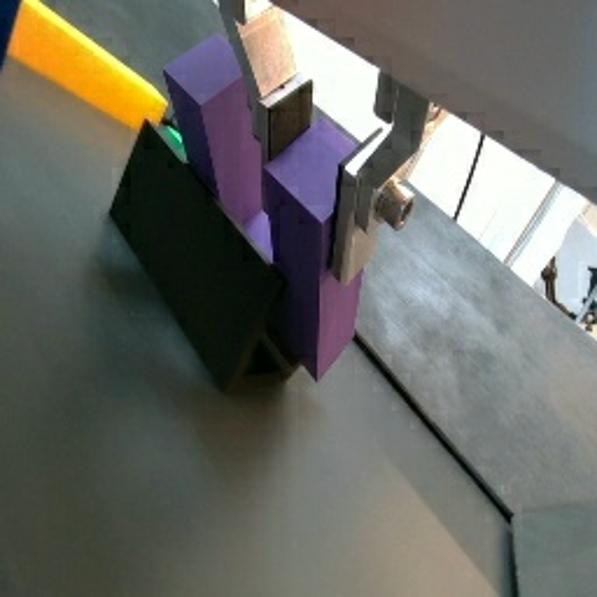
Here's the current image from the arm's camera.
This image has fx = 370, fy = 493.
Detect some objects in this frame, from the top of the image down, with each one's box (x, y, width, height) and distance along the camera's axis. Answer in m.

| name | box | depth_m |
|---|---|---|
| yellow block | [9, 0, 159, 128] | 0.308 |
| black block holder | [110, 121, 186, 271] | 0.175 |

